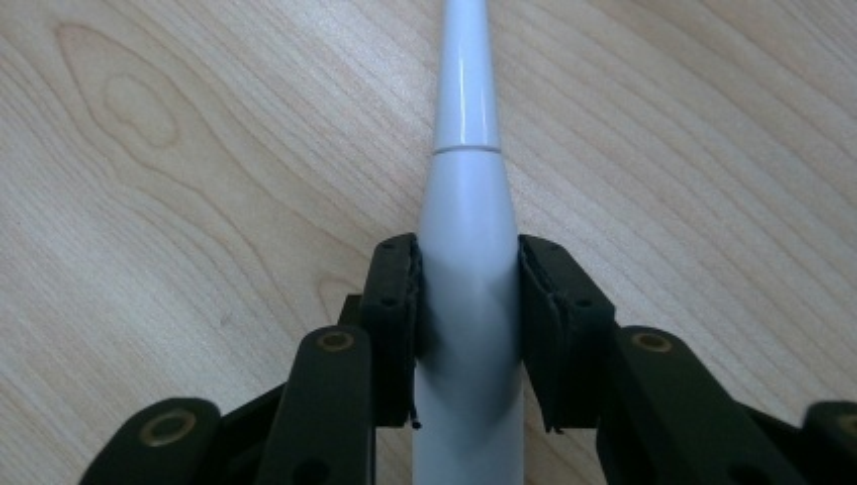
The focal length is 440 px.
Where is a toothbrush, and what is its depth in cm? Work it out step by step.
Location: (465, 304)
Endpoints: (419, 242), (516, 242)
Size in pixels = 516 − 419 = 97 px
True size ≈ 1.9 cm
Distance = focal length × true size / size in pixels = 440 × 1.9 / 97 = 8.6 cm
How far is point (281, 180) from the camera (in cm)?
11.4
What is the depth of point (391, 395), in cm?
7.6
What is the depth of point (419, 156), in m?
0.113
